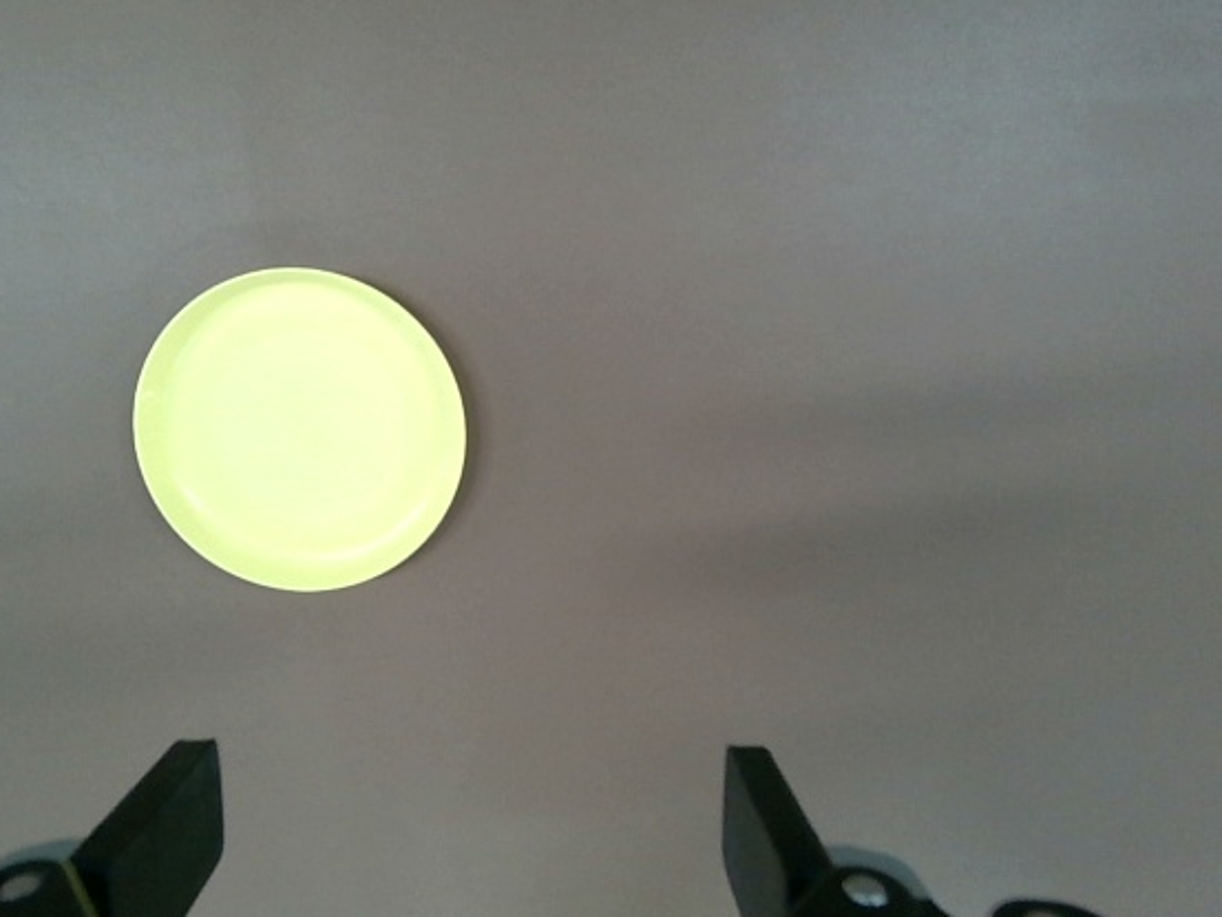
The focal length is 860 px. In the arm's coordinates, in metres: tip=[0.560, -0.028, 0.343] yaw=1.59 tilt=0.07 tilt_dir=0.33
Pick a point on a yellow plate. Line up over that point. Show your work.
Yellow plate: at (299, 409)
Spot straight below the gripper: (500, 450)
Error right in the image ≈ -0.116 m
Error up in the image ≈ 0.026 m
Image right, in the arm's axes = (cos(yaw), sin(yaw)) = (cos(1.59), sin(1.59)) = (-0.019, 1.000)
Image up, in the arm's axes = (-sin(yaw), cos(yaw)) = (-1.000, -0.019)
Move = error right × image right + error up × image up = -0.116 × (-0.019, 1.000) + 0.026 × (-1.000, -0.019) = (-0.024, -0.116) m
Target = tip + move = (0.560, -0.028) + (-0.024, -0.116) = (0.536, -0.144) m
Distance to move = √((-0.024)² + (-0.116)²) = 0.118 m
Lined up to begin with (within 0.02 m)? 0.118 ≥ 0.02, so no
